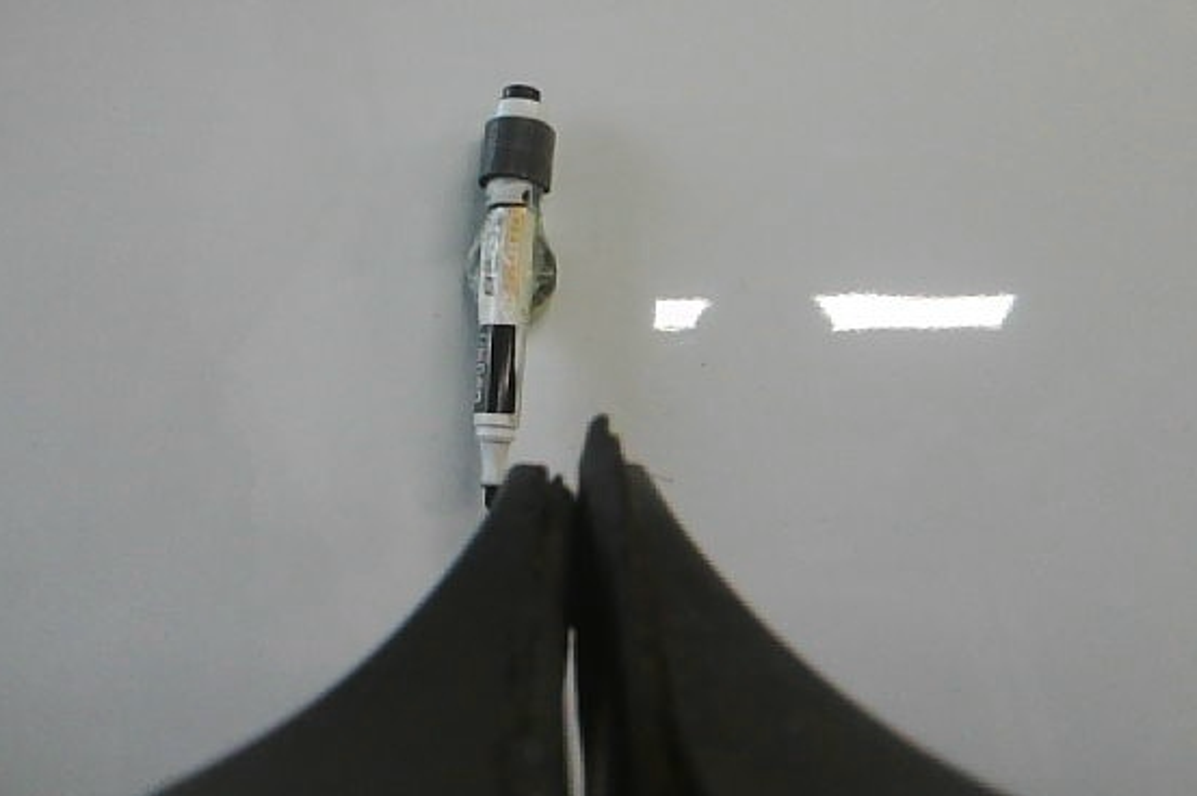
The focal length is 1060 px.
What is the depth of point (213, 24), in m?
0.377
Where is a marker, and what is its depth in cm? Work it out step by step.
Position in the image: (509, 258)
Endpoints: (513, 85), (513, 442)
Apparent size = 442 − 85 = 357 px
Actual size ≈ 11.7 cm
Depth = focal length × actual size / apparent size = 1060 × 11.7 / 357 = 34.7 cm
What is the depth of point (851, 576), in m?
0.352
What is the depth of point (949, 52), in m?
0.372
